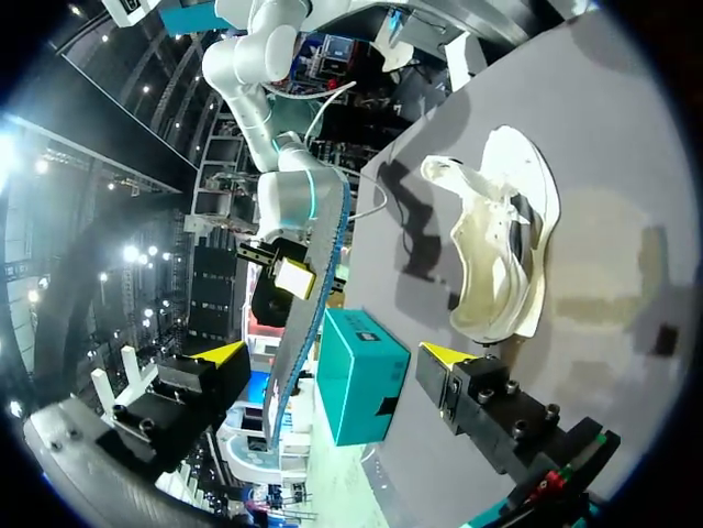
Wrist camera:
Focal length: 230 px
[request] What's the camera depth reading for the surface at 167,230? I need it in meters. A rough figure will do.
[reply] 4.8m.
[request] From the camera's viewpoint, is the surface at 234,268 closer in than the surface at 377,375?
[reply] No.
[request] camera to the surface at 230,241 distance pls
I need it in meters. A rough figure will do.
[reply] 5.7m.
